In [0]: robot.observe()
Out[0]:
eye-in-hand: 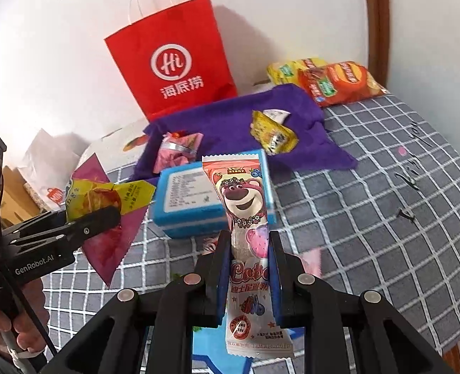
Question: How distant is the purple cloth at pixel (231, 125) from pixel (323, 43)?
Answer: 39.3 centimeters.

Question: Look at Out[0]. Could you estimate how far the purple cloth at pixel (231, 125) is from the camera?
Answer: 43.7 centimeters.

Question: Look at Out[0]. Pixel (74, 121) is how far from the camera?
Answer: 54.5 centimeters.

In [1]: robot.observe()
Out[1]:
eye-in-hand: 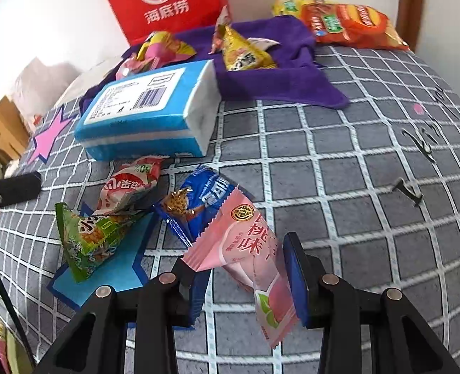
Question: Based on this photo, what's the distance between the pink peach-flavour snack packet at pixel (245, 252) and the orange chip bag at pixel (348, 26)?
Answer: 38.1 centimeters.

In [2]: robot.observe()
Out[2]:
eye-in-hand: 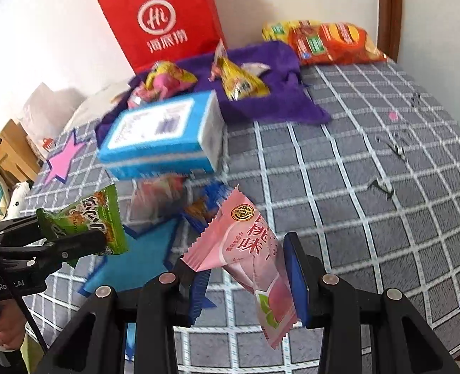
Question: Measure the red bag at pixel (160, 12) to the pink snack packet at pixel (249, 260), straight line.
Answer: 47.7 centimeters.

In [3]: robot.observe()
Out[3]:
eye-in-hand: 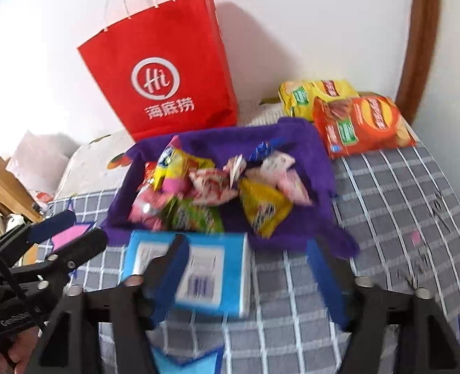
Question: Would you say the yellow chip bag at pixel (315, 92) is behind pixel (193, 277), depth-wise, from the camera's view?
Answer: Yes.

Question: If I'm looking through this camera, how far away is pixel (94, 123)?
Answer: 50.7 centimeters.

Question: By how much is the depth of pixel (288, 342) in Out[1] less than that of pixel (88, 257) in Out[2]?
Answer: 11.4 centimeters.

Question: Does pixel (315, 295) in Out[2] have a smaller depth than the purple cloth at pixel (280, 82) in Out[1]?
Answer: Yes.

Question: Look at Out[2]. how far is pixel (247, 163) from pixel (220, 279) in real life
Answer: 13.1 centimeters.

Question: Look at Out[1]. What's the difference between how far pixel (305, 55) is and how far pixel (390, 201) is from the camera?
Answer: 7.5 centimeters.

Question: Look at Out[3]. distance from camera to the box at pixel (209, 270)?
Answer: 21.9 centimeters.

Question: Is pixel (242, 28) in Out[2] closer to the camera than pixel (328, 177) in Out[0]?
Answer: No.

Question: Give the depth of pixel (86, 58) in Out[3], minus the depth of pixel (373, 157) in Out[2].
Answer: 5.2 centimeters.

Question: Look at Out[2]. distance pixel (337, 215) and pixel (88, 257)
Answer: 29.2 centimeters.

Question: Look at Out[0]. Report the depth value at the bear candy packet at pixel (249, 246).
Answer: 11.1 centimeters.

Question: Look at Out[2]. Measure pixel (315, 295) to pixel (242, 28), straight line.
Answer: 60.1 centimeters.

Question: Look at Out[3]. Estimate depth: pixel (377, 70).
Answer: 39.9 centimeters.

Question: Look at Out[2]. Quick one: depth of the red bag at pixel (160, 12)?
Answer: 32.3 centimeters.

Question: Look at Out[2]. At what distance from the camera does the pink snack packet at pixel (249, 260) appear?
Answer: 9.5 centimeters.

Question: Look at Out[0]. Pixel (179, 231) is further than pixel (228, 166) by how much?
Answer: 16.6 centimeters.

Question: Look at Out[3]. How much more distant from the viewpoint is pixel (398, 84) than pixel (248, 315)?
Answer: 18.8 centimeters.

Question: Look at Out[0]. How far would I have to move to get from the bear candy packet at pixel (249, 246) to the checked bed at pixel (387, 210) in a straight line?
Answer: 23.8 centimeters.

